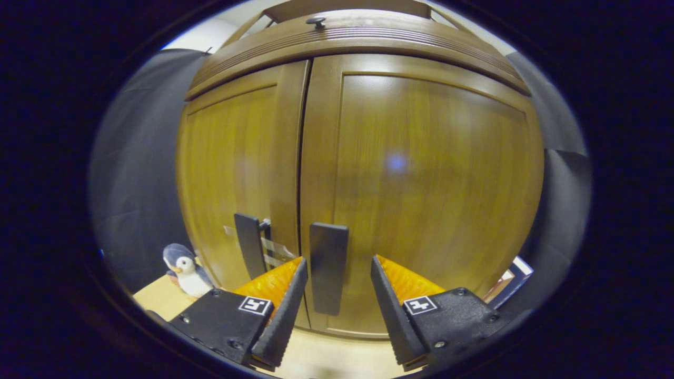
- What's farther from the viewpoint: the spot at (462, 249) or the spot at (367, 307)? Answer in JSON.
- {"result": "spot at (367, 307)"}
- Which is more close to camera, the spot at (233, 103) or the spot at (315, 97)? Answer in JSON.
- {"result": "spot at (315, 97)"}
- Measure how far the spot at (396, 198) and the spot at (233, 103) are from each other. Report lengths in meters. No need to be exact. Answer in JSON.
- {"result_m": 0.21}
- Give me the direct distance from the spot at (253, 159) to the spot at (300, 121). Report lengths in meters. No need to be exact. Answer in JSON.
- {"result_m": 0.07}
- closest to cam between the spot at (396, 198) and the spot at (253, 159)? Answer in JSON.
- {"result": "spot at (396, 198)"}
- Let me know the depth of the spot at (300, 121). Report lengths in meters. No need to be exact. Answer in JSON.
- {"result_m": 0.13}
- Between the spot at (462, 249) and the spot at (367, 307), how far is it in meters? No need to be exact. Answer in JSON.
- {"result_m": 0.14}
